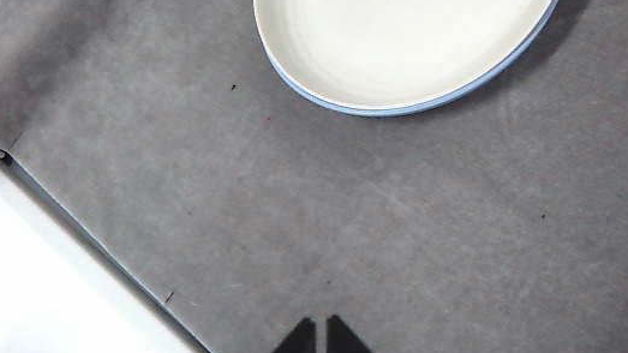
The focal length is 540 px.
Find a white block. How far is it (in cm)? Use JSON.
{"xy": [31, 328], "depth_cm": 39.7}
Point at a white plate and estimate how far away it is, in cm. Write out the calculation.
Location: (410, 5)
Edge pixels: (255, 17), (548, 17)
Size in pixels = 548 - 255 = 293 px
True size ≈ 18.7 cm
Depth = focal length · true size / size in pixels = 540 · 18.7 / 293 = 34.5 cm
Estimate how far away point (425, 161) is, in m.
0.33
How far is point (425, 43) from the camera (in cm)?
34.7
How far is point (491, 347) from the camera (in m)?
0.29
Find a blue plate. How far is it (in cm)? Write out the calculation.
Location: (334, 102)
Edge pixels: (255, 17), (549, 17)
Size in pixels = 549 - 255 = 294 px
True size ≈ 18.7 cm
Depth = focal length · true size / size in pixels = 540 · 18.7 / 294 = 34.3 cm
